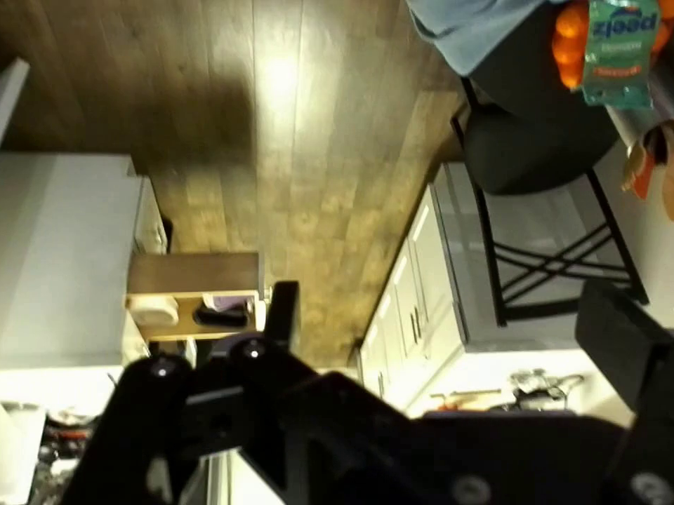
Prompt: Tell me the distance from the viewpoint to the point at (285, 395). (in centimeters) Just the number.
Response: 9.5

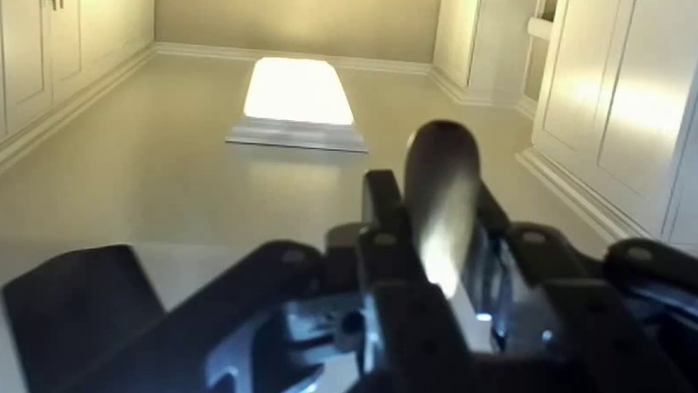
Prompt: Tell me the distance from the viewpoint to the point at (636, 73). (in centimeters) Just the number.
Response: 196.0

